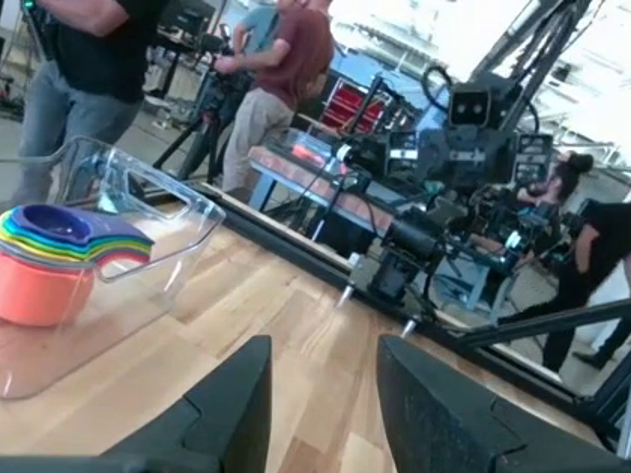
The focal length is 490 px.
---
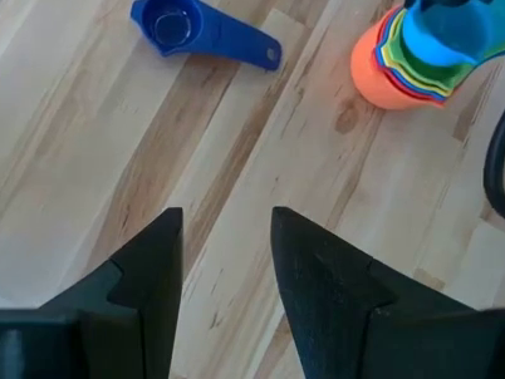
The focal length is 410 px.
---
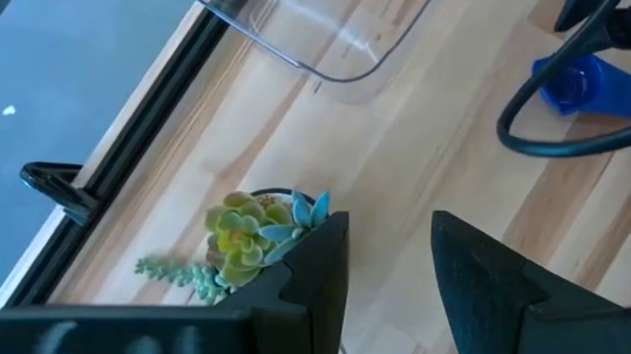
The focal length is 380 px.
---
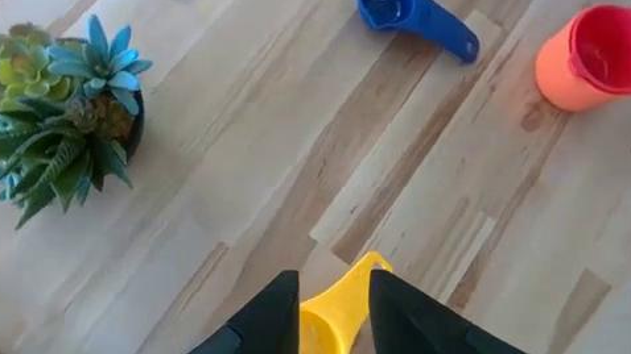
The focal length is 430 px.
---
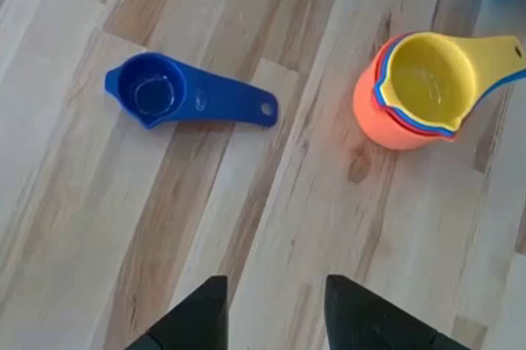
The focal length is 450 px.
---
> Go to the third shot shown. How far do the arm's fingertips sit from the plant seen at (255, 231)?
The gap between the jaw tips and the plant seen at (255, 231) is about 7.1 in.
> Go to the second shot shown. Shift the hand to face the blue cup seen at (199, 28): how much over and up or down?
Before approaching the blue cup seen at (199, 28), the arm must first move 0.3 in to the left and 1.6 in up.
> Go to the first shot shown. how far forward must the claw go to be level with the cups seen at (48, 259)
Projected onto the approach axis, the distance from the fingertips to the cups seen at (48, 259) comes to 8.8 in.
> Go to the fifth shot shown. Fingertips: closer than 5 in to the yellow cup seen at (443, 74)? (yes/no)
no
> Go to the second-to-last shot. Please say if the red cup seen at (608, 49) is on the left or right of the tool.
Relative to the end effector, the red cup seen at (608, 49) falls on the right.
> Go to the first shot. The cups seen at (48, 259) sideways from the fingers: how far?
Lining my fingers up with the cups seen at (48, 259) takes a sideways move of 6.9 in to the left.
